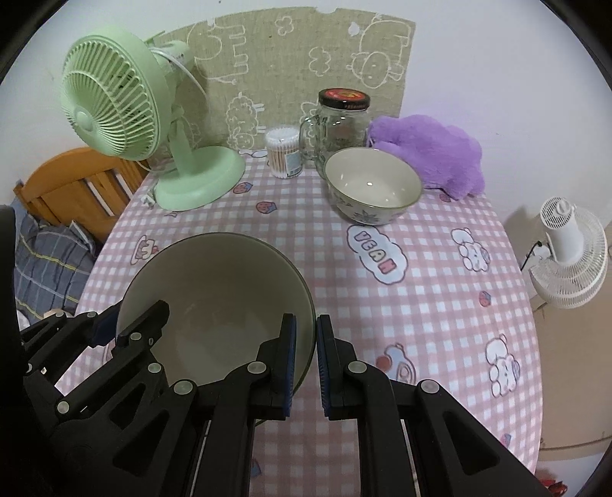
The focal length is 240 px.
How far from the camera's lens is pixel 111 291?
0.26 metres

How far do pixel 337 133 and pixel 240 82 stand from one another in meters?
0.21

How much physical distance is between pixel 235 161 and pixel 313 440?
1.384ft

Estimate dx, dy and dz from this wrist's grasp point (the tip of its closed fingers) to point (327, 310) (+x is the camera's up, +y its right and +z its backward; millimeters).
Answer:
(-16, 24, -121)

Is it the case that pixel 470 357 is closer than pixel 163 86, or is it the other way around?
pixel 163 86

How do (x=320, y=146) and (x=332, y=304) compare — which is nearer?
(x=332, y=304)

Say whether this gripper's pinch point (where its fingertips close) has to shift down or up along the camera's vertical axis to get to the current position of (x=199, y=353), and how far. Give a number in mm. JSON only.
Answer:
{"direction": "down", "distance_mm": 35}

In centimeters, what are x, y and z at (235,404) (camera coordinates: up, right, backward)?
(-4.3, -2.1, -5.9)

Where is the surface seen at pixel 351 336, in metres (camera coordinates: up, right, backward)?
(-0.077, 0.050, -0.234)

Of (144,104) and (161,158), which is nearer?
(144,104)

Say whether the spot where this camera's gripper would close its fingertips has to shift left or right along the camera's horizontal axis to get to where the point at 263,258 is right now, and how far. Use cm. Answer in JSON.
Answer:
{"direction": "left", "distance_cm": 2.7}

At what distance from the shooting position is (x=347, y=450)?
169mm

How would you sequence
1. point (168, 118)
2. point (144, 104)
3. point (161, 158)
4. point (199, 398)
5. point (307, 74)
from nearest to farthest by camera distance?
point (199, 398)
point (144, 104)
point (168, 118)
point (307, 74)
point (161, 158)

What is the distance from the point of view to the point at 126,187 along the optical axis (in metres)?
0.52

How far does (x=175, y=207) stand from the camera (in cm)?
33.8

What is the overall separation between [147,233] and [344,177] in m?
0.32

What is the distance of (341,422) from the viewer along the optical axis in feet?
0.61

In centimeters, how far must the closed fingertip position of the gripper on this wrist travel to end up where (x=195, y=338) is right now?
9.6

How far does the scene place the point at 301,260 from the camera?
28.6cm

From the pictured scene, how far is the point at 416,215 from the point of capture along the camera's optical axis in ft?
1.07

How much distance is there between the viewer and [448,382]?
19.7cm

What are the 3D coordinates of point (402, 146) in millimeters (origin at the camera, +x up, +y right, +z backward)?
(189, 162, -329)

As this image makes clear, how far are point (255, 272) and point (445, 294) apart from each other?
0.23 meters

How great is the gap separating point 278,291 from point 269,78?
368 mm

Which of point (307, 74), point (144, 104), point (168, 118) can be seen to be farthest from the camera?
point (307, 74)

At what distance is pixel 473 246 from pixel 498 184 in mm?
303

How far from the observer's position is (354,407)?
0.212 feet
